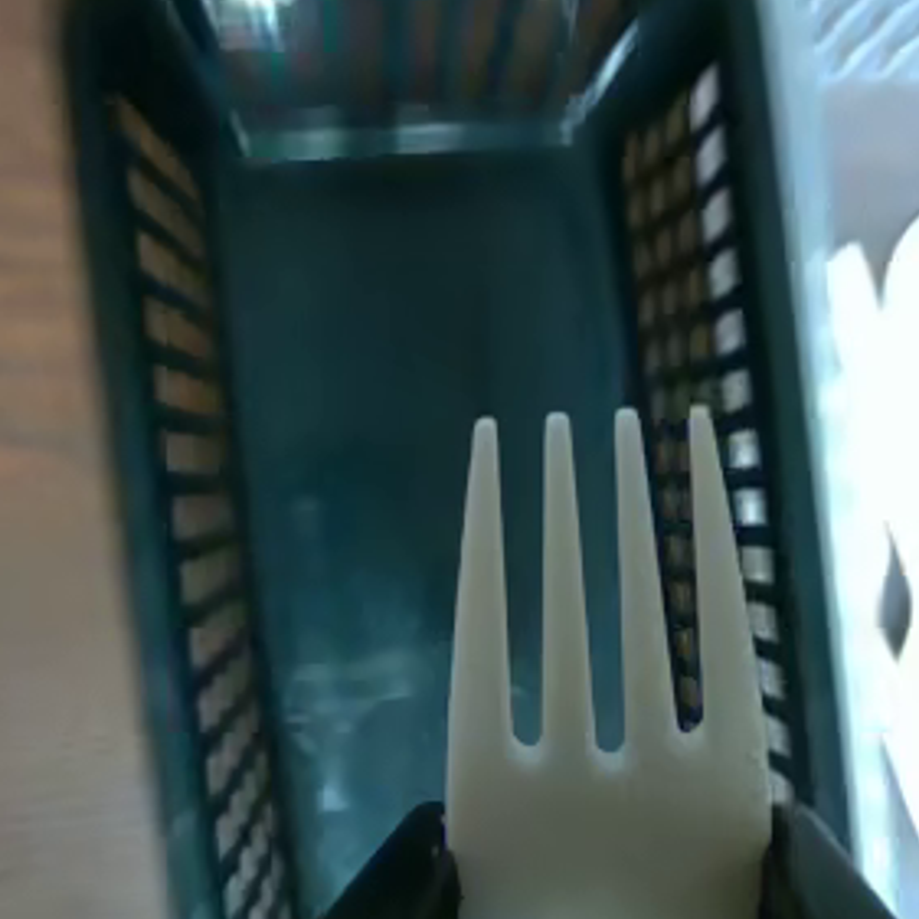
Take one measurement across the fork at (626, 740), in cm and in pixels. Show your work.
Real size ≈ 2.5 cm
Endpoints: (449, 752), (762, 731)
Size in pixels = √((762 - 449)² + (752 - 731)²) = 314 px
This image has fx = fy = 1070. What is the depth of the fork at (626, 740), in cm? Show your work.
Distance from the camera = focal length × real size / size in pixels = 1070 × 2.5 / 314 = 8.5 cm
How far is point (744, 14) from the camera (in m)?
0.200
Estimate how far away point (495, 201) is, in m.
0.275
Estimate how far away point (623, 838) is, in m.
0.086
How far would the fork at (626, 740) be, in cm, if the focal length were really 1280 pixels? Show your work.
Distance from the camera = focal length × real size / size in pixels = 1280 × 2.5 / 314 = 10.2 cm
